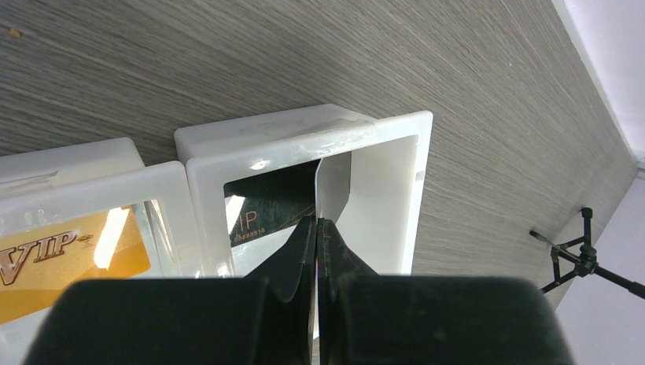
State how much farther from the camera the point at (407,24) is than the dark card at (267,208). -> About 2.3 in
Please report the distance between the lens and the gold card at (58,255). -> About 5.5 in
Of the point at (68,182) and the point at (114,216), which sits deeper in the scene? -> The point at (114,216)
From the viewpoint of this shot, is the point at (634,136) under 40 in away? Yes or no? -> Yes
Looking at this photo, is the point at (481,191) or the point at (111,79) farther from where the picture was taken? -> The point at (481,191)
